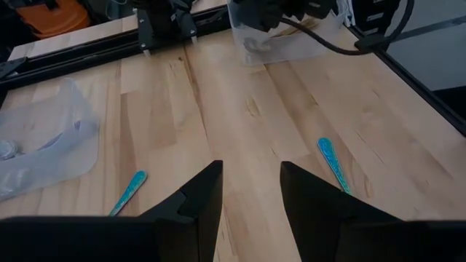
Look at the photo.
1. From the camera, how far is the teal-handled spoon at <140, 177>?
A: 33.8 cm
B: 279.3 cm
C: 68.3 cm
D: 138.1 cm
A
2. Relative to the gripper, how far over to the left or right is the teal-handled spoon at <140, 177>?
A: left: 14.7 cm
B: right: 14.7 cm
A
